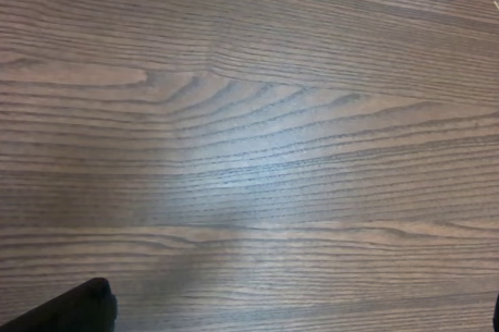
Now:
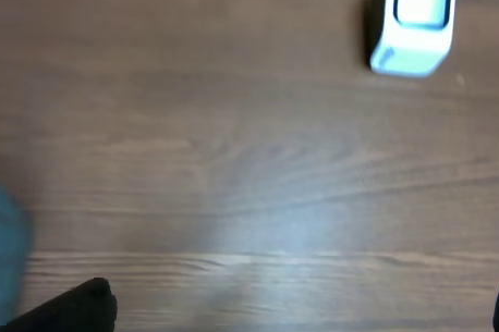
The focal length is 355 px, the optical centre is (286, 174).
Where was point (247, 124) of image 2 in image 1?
[225, 51]
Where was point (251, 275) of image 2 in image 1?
[229, 254]
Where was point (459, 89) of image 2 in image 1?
[493, 19]
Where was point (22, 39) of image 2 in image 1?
out of view
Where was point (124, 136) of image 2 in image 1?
[44, 60]
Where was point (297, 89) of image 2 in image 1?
[295, 4]
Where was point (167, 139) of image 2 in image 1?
[110, 68]
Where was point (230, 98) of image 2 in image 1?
[201, 10]
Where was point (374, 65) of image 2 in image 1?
out of view
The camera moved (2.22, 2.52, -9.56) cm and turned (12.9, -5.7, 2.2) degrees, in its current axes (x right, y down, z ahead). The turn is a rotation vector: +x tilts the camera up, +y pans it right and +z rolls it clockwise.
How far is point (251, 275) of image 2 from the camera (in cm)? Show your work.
In image 1: (229, 254)
Lens distortion: small
With the camera's turn undone = (229, 254) rotated by (-12.9, 5.7, -2.2) degrees = (267, 344)
Disparity in y = 344 − 275 = 69 px
Pixels from centre = 344 − 174 = 170 px
Depth = (focal length × move down − pixels from centre × move ahead) ÷ disparity = (355 × 2.52 − 170 × (-9.56)) ÷ 69 = (894.6 − (-1625.2)) ÷ 69 = 2519.8 ÷ 69 = 36.5 cm
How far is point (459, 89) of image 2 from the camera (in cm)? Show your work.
In image 1: (493, 19)
Lens distortion: small
With the camera's turn undone = (493, 19) rotated by (-12.9, 5.7, -2.2) degrees = (521, 92)
Disparity in x = 521 − 459 = 62 px
Pixels from centre = 521 − 286 = 235 px
Depth = (focal length × move right − pixels from centre × move ahead) ÷ disparity = (355 × 2.22 − 235 × (-9.56)) ÷ 62 = (788.1 − (-2246.6)) ÷ 62 = 3034.7 ÷ 62 = 48.9 cm
